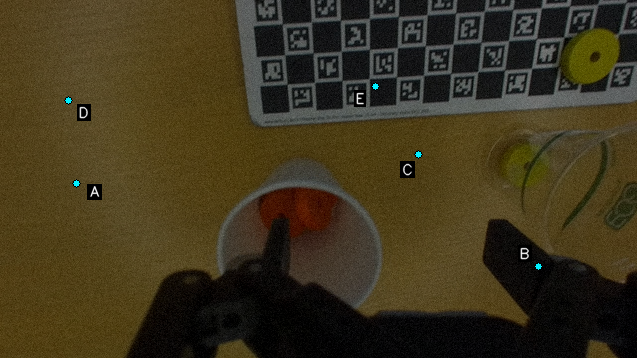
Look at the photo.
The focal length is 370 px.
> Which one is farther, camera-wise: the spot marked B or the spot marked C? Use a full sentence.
Between the spot marked B and the spot marked C, the more distant from the lens is the spot marked C.
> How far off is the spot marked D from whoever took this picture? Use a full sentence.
The distance between the lens and the spot marked D is 271 mm.
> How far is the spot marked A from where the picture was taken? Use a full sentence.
The depth of the spot marked A is 292 mm.
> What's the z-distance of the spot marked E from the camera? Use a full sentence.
From the viewpoint of this photo, the spot marked E is 270 mm away.
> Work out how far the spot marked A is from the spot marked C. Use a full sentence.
Taking depth into account, the spot marked A and the spot marked C are 274 mm apart.
